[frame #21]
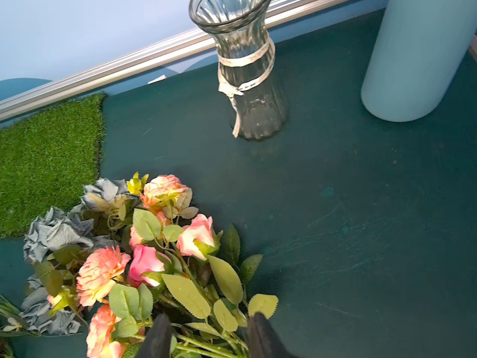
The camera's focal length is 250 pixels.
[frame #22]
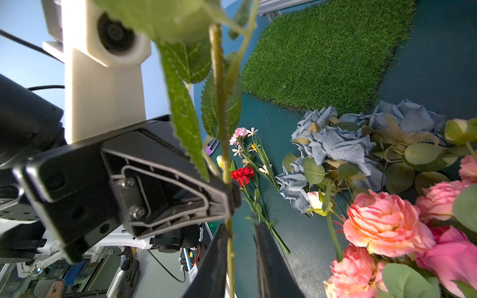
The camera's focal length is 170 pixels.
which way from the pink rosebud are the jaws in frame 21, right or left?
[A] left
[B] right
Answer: B
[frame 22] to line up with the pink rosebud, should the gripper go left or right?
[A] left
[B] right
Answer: B
